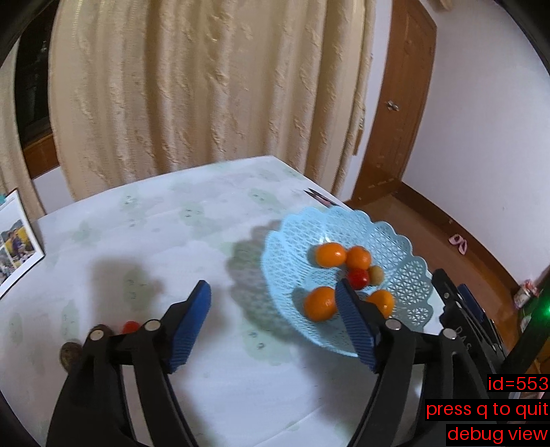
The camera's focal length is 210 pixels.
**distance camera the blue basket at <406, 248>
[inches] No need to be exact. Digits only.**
10

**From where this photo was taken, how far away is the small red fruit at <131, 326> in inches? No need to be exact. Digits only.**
6

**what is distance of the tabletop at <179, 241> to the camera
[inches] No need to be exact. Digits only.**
11

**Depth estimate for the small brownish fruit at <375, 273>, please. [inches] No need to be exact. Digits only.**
10

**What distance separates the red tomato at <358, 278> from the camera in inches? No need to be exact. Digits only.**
9

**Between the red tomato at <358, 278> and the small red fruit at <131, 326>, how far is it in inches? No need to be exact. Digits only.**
10

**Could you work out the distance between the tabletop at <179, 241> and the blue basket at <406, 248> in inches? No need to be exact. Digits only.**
13

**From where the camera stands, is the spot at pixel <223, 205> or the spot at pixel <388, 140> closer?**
spot at pixel <223, 205>

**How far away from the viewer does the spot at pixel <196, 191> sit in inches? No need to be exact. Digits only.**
15

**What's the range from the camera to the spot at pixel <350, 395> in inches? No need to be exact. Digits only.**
6

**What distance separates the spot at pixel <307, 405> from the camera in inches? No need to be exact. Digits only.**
6

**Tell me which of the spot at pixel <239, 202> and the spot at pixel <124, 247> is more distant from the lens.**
spot at pixel <239, 202>

